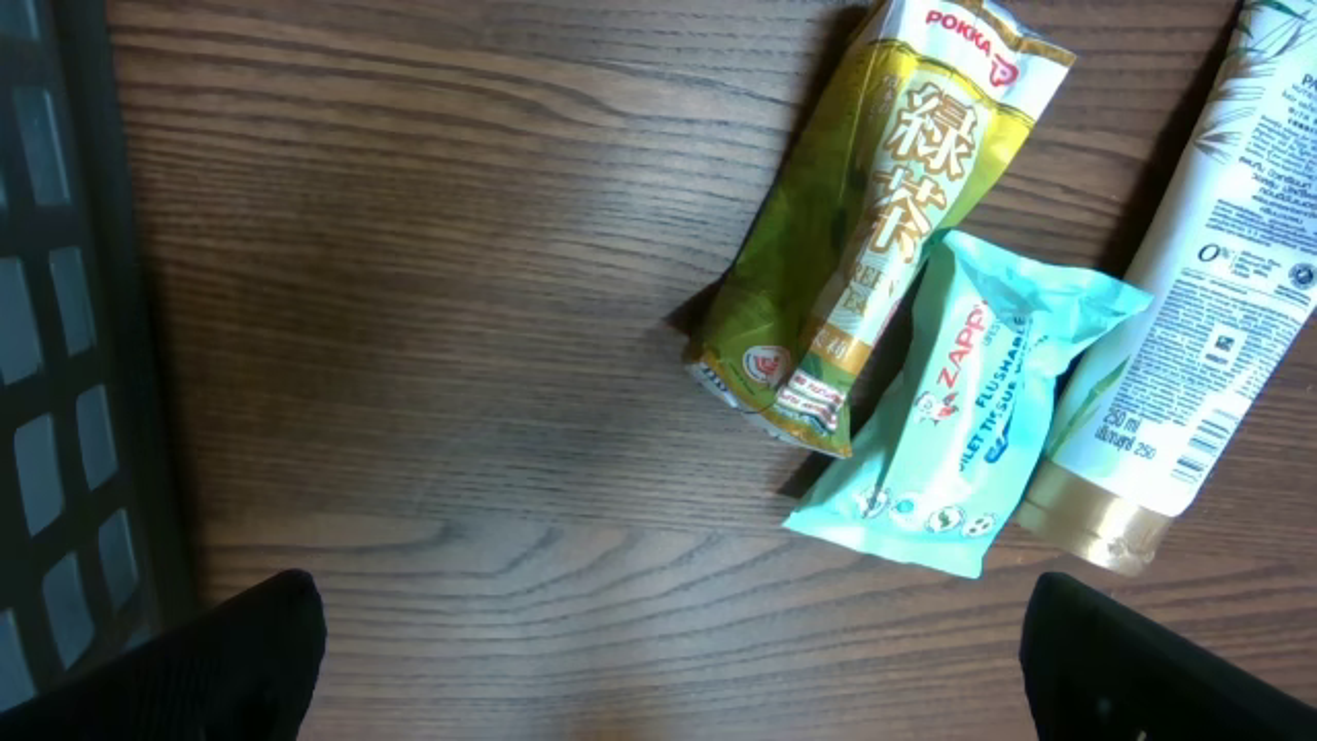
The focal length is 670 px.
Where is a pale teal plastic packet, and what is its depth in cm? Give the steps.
Location: (912, 503)
Edges: (889, 556), (1046, 267)
Apparent span = sqrt((1046 - 889)**2 + (556 - 267)**2) = 329 px
True span ~ 11.5 cm
Depth = focal length * true span / apparent span = 670 * 11.5 / 329 = 23.4 cm
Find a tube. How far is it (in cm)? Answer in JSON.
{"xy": [1173, 373], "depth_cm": 21.5}
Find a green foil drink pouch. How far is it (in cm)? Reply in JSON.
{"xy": [949, 79], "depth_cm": 17.2}
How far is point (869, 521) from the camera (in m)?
0.24
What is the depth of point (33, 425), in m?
0.15
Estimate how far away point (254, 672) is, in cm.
8.0
